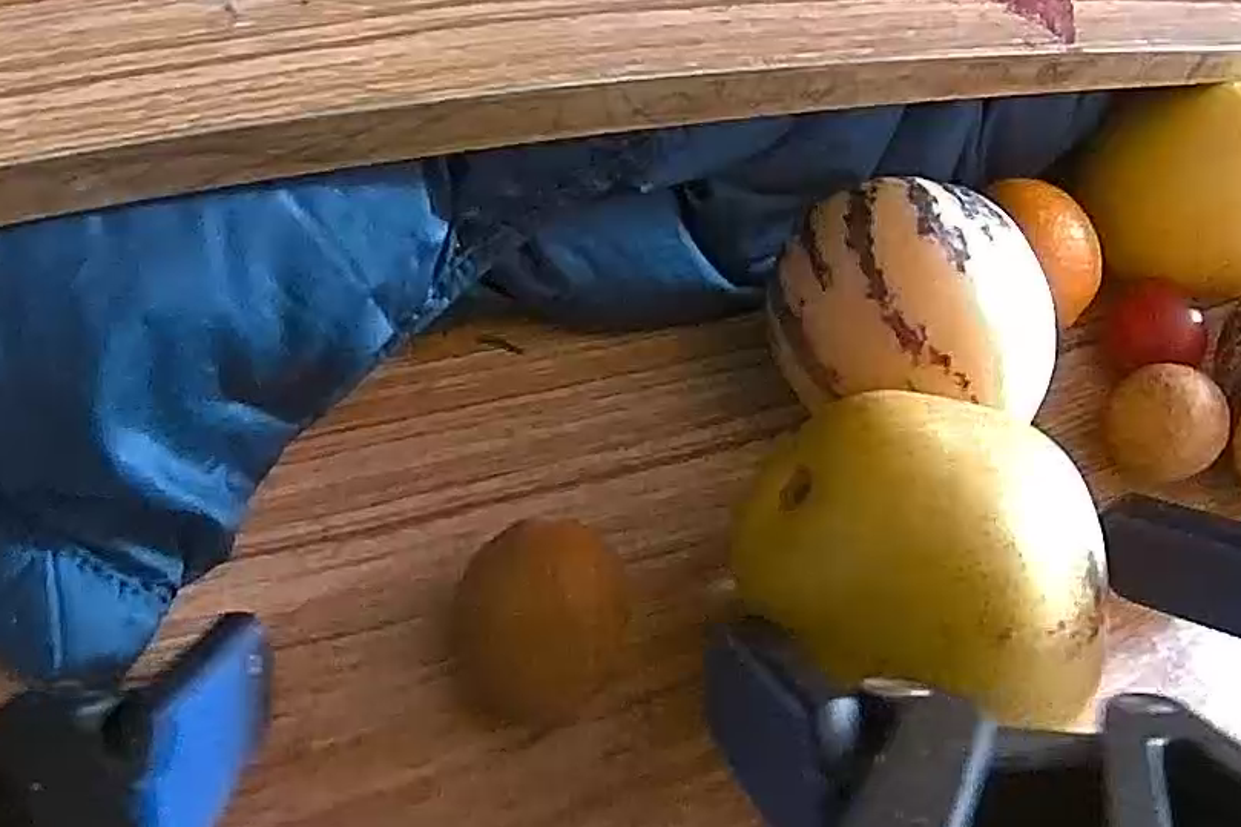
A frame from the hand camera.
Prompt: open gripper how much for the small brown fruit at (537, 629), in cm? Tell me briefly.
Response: It's about 2.6 cm across.

